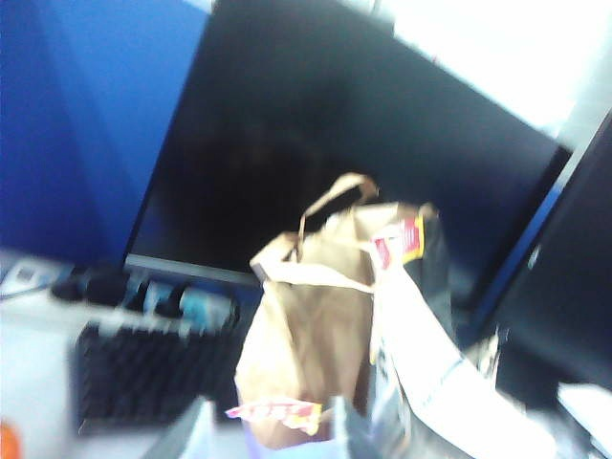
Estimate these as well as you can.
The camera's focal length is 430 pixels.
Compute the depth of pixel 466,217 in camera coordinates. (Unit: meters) 0.689 meters.
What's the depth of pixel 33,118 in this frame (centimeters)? 57.9 centimeters.
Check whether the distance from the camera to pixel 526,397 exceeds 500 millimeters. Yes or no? Yes.
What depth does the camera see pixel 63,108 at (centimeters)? 58.2 centimeters.
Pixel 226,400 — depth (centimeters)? 51.2 centimeters.
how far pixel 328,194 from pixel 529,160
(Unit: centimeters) 35.4 centimeters.
